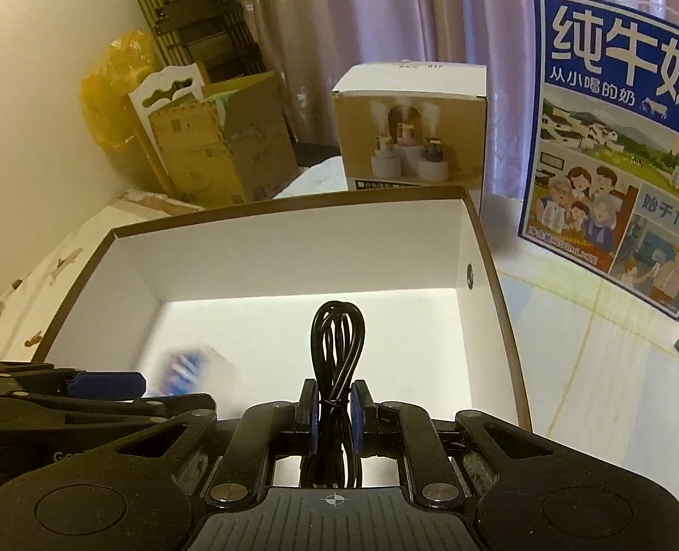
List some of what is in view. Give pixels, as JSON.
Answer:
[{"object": "coiled black cable", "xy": [338, 340]}]

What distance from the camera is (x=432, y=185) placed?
268 millimetres

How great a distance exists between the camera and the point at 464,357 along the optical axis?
0.286m

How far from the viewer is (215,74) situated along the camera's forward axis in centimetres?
143.7

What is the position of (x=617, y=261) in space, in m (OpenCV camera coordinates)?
(0.286, -0.021, 0.291)

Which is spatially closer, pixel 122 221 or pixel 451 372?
pixel 451 372

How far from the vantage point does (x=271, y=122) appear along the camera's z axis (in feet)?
3.448

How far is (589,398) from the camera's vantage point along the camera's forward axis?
23.5 cm

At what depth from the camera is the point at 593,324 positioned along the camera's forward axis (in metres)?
0.282

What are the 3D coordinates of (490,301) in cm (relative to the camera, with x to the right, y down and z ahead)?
(9.0, 1.4, 20.2)

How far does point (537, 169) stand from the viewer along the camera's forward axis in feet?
1.028

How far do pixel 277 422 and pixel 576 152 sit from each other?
33.6 cm

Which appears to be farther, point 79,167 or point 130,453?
point 79,167

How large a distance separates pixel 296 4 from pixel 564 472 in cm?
168.3

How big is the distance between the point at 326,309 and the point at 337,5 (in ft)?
4.790

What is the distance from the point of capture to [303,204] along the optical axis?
0.942 feet

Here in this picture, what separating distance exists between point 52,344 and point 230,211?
0.197 m

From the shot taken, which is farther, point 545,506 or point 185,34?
point 185,34
